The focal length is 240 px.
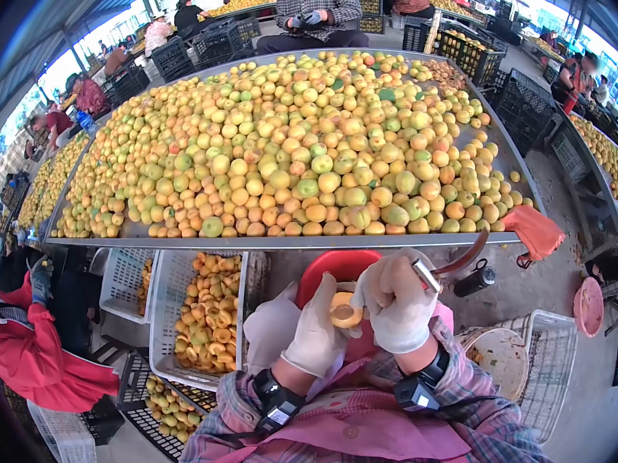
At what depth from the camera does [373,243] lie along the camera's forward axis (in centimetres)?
46.5

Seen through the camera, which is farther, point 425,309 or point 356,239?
point 356,239

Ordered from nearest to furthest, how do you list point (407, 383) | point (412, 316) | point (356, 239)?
1. point (412, 316)
2. point (407, 383)
3. point (356, 239)

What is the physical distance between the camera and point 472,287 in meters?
0.666

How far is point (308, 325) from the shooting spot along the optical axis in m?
0.276

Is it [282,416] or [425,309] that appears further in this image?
[282,416]

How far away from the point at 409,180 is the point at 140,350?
1015mm

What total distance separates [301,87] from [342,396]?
0.802 metres

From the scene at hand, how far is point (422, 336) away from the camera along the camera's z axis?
8.19 inches

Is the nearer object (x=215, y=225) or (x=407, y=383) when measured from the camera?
(x=407, y=383)

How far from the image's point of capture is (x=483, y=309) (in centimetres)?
75.3

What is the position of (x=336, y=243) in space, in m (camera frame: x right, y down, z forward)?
(0.056, 0.024, 0.479)

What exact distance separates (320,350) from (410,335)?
0.117 m

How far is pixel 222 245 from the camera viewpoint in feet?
1.662

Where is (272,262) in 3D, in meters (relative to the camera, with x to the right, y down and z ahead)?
(-0.148, 0.124, 0.953)

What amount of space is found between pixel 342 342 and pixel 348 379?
0.181m

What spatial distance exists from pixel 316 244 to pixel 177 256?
62.3 centimetres

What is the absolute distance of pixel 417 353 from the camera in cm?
21.2

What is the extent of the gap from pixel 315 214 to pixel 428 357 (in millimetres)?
361

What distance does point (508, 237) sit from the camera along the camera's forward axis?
17.06 inches

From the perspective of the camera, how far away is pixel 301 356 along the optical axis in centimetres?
26.4

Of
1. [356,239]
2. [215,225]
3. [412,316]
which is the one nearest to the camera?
[412,316]

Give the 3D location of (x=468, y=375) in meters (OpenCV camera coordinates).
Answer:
(0.207, 0.192, 0.215)
